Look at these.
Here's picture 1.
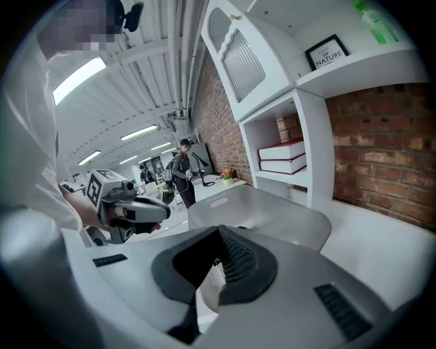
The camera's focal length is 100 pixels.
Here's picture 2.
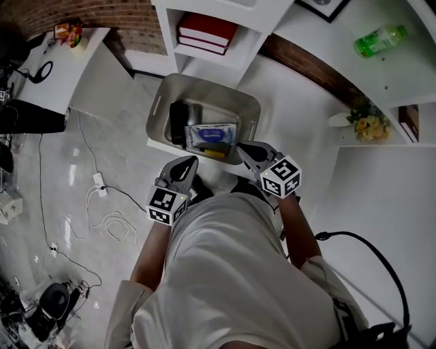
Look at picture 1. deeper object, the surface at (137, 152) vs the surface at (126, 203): The surface at (137, 152).
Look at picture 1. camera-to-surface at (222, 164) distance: 1.92 m.
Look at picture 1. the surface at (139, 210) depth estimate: 0.15 m.
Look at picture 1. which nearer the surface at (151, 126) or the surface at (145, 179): The surface at (151, 126).
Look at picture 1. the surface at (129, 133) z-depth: 2.45 m.
